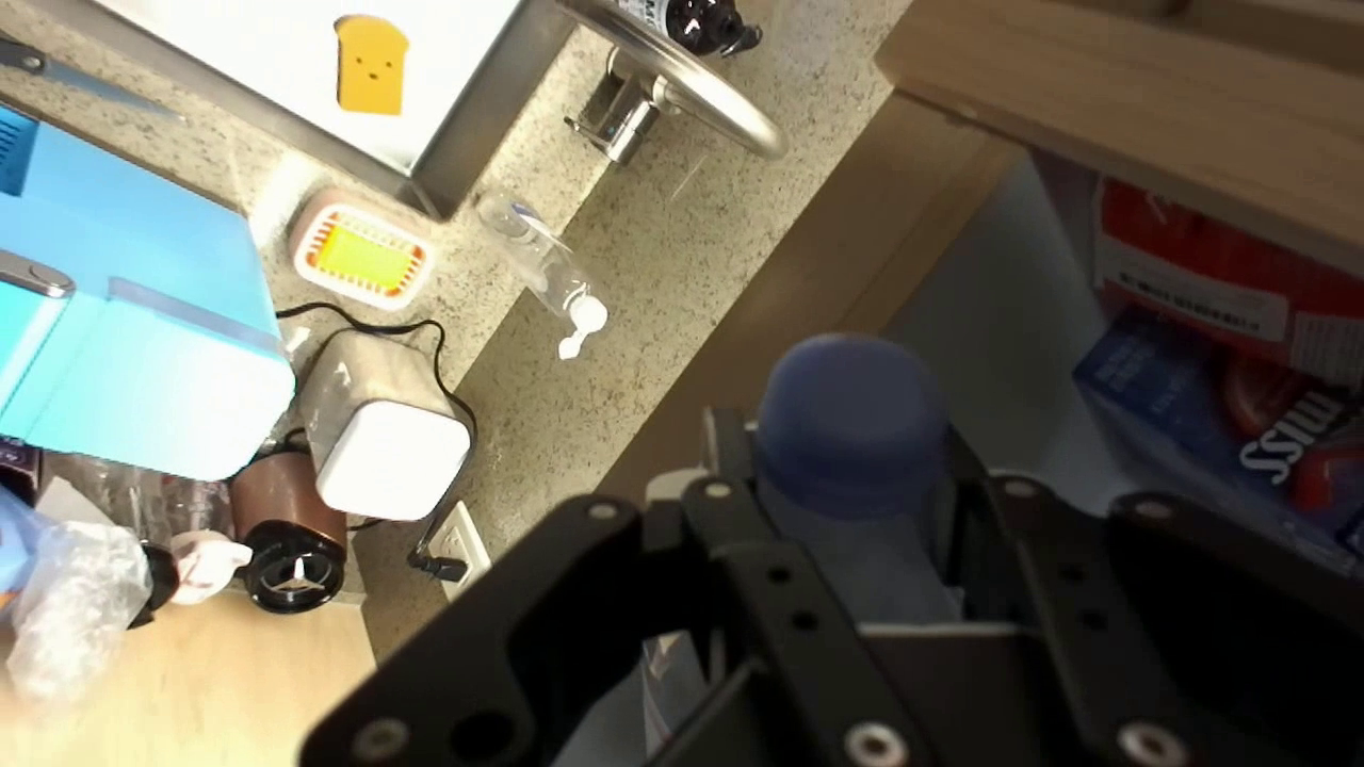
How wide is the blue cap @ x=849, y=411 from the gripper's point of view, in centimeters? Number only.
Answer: 3.6
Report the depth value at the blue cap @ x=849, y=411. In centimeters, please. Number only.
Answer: 15.1
